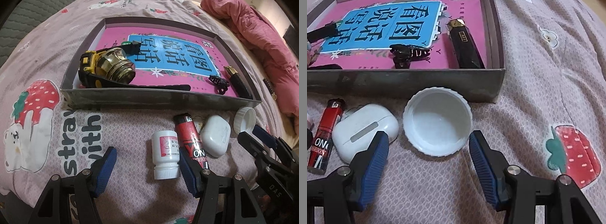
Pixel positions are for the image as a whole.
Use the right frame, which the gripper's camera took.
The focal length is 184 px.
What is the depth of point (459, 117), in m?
0.127
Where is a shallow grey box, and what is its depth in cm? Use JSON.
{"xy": [384, 83], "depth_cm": 15.0}
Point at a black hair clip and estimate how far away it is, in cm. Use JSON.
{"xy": [408, 53], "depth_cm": 16.8}
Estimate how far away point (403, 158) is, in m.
0.136
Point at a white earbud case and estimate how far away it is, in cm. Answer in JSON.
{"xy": [365, 131], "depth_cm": 14.0}
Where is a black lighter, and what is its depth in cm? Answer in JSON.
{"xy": [463, 45], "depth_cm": 15.3}
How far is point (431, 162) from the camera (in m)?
0.131
